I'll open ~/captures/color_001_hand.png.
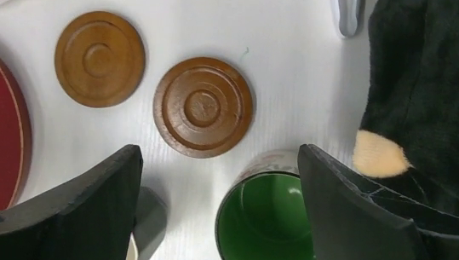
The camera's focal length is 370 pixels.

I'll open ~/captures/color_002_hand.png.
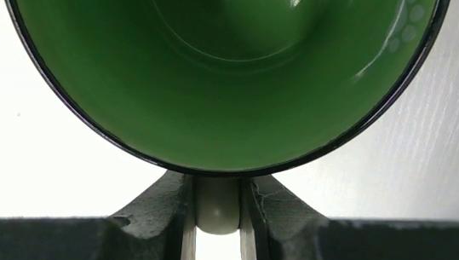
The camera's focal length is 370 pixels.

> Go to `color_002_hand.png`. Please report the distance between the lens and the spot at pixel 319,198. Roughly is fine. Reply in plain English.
24 cm from the camera.
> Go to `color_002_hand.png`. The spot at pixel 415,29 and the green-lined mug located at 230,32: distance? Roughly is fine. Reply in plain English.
Estimated: 11 cm.
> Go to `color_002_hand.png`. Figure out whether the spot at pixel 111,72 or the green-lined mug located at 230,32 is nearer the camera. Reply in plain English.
The spot at pixel 111,72 is closest.
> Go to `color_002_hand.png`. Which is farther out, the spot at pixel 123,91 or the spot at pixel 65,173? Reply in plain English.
The spot at pixel 65,173 is farther.
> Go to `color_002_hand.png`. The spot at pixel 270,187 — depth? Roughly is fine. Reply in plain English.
It's about 10 cm away.
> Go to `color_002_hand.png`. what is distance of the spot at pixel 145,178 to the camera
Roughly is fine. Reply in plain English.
25 cm, roughly.
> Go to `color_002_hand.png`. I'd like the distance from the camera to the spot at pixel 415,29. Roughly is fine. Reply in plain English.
Around 9 cm.
